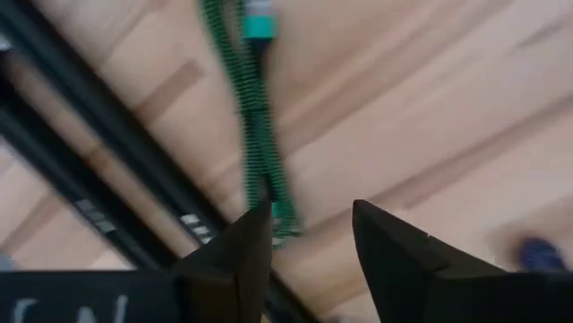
front-most of the teal plug near (260, 23), the black frame rail near (128, 138) ... the teal plug
the point at (199, 233) or the point at (411, 302) in front ... the point at (411, 302)
the point at (264, 229) vs the point at (348, 101) farther ... the point at (348, 101)
the black frame rail near (128, 138)–the point at (199, 233) distance ... 7 cm
the point at (11, 140) z distance from camera ... 17 cm
farthest of the point at (340, 74) and the point at (274, 308) ... the point at (274, 308)
point-to-point distance the teal plug near (260, 23)–the point at (348, 101) ... 6 cm
